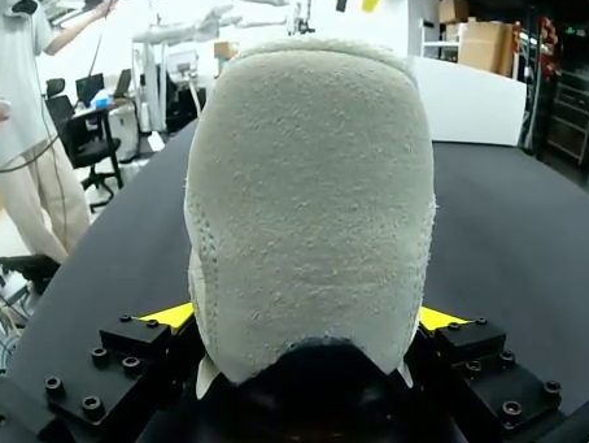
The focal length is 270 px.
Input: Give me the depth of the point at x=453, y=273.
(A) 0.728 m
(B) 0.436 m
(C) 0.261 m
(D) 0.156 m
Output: D
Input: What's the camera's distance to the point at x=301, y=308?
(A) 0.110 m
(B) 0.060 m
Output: B
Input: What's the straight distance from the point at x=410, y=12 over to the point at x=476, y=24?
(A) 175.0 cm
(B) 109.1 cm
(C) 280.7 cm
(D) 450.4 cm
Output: A
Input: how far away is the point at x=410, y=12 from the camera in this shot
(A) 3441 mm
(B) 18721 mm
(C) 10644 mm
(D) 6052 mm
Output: A
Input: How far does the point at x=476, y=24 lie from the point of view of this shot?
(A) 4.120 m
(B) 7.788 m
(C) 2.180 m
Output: C
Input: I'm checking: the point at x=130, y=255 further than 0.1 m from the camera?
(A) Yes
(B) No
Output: A
